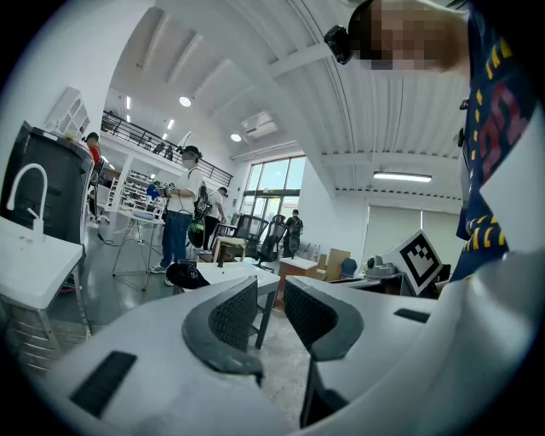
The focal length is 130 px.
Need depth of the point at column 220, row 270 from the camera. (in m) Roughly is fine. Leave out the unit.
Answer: 0.88
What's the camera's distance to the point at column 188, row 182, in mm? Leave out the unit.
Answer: 1244
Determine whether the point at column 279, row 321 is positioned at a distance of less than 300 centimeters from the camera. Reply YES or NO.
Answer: YES
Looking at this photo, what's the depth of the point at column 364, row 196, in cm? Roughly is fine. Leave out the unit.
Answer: 358
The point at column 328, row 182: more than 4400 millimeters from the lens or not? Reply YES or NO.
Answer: NO
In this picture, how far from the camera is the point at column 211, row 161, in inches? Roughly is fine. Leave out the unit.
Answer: 237
